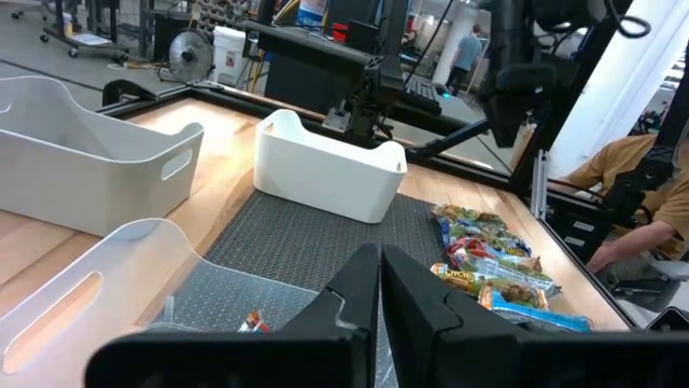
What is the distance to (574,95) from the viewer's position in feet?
2.21

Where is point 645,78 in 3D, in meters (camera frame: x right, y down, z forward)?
(2.478, -0.991, 2.867)

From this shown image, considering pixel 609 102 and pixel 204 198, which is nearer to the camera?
pixel 204 198

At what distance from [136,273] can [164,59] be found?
3922mm

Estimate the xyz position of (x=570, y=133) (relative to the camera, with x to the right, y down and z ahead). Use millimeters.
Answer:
(2051, -592, 3185)

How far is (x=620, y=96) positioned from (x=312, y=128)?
3373mm

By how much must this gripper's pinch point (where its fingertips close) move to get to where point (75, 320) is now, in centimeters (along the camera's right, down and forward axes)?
(-16.6, 5.2, 8.8)

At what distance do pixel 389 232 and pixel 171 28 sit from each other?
3763 mm

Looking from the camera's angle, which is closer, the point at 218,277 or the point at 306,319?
the point at 306,319

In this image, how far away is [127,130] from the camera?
0.39 metres

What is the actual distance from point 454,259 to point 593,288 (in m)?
0.26

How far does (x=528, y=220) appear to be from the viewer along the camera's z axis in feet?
2.15

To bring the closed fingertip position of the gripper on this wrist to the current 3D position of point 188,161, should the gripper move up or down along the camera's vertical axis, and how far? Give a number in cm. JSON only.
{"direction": "up", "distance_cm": 5.7}

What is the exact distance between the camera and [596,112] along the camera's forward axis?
3.07 m

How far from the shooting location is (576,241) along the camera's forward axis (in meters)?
0.80

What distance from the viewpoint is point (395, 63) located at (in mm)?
651

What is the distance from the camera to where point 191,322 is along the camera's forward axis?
0.25m

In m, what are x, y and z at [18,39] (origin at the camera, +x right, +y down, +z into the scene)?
(-3.122, -1.500, 3.287)

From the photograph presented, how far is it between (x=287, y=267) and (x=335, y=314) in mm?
299

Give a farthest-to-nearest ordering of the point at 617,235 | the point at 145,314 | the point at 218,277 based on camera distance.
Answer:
the point at 617,235 > the point at 218,277 > the point at 145,314

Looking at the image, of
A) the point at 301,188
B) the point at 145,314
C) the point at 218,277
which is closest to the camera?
the point at 145,314

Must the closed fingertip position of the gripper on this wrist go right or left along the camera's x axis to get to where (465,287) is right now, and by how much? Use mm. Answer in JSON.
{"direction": "right", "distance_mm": 115}

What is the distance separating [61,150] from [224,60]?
346.4 cm

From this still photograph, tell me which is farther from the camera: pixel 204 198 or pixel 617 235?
pixel 617 235

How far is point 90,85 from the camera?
9.426ft

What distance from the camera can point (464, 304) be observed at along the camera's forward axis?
6.7 cm

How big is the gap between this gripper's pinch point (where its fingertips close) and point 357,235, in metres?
0.33
